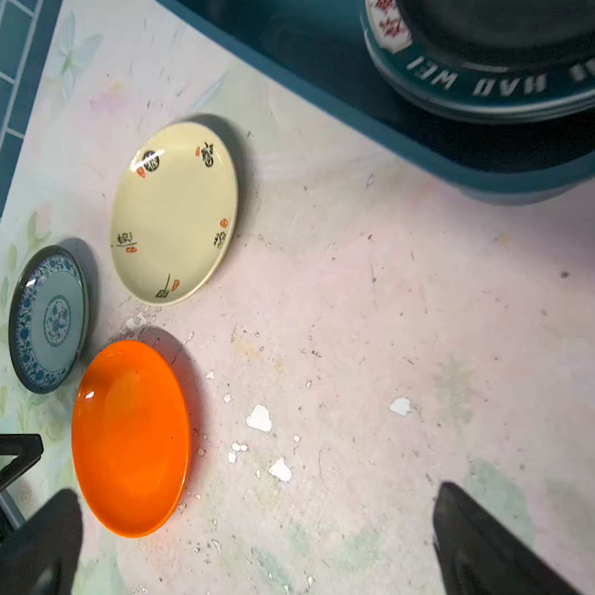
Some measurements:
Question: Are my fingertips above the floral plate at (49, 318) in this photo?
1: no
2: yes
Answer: 1

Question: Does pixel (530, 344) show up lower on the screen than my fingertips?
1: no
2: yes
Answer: 1

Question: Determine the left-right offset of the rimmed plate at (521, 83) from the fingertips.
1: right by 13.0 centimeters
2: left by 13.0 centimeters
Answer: 1

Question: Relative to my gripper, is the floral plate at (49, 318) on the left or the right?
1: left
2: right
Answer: 1

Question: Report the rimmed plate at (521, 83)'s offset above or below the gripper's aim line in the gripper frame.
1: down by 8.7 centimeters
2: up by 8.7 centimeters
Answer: 2

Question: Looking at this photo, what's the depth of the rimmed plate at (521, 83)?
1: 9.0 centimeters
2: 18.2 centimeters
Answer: 2

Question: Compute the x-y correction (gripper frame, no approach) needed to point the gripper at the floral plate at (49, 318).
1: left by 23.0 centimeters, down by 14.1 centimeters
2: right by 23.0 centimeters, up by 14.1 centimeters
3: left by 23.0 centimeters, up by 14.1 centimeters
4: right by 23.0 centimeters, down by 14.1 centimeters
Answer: 1

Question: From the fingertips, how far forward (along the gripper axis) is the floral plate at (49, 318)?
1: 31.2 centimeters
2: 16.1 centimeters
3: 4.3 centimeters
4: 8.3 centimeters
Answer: 1

